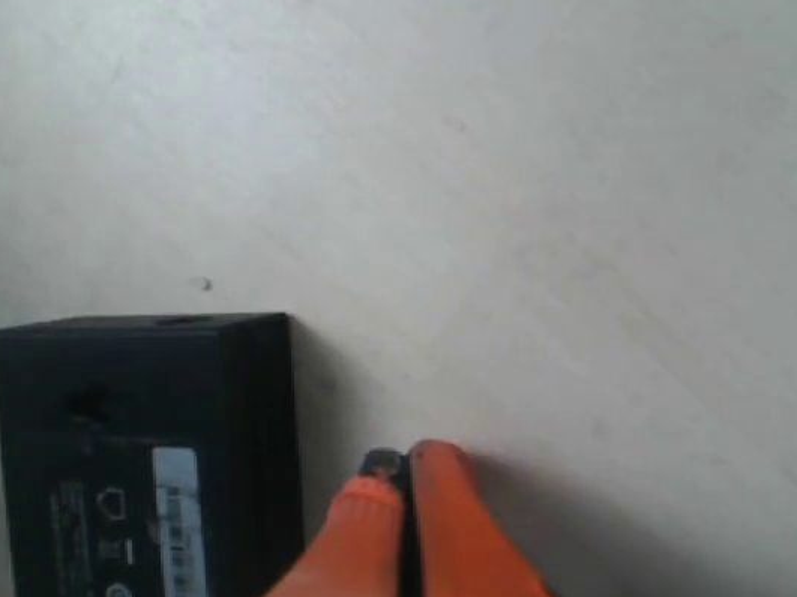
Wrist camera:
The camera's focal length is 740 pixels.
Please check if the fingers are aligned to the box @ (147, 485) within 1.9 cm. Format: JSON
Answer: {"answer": false}
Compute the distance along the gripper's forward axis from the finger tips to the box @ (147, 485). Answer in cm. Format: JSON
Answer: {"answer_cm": 0.5}
